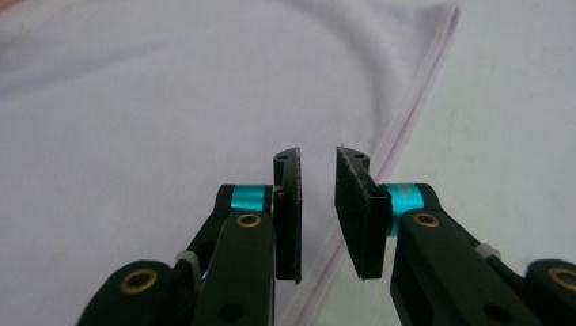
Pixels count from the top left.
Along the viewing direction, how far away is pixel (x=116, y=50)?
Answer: 0.267 m
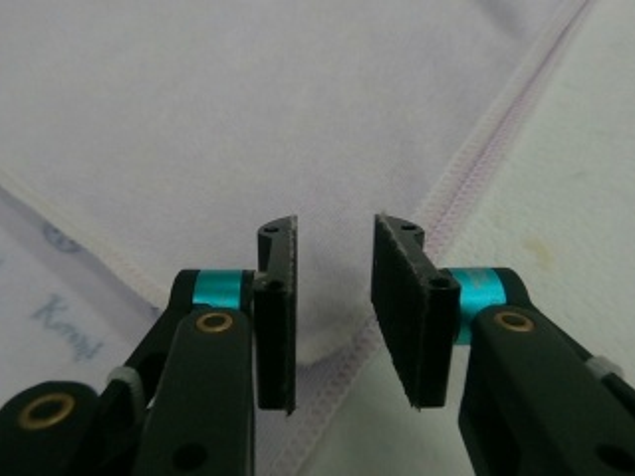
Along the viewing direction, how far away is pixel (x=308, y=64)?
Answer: 0.180 m
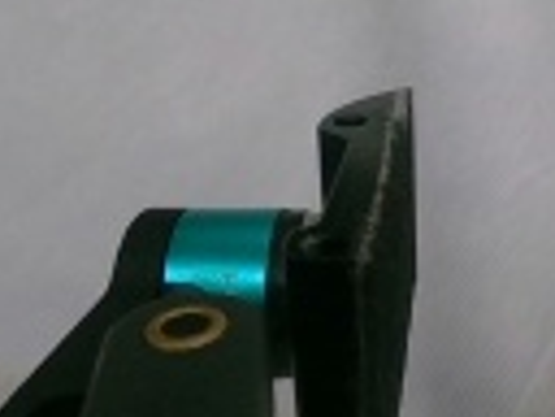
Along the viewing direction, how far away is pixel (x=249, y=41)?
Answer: 0.224 m
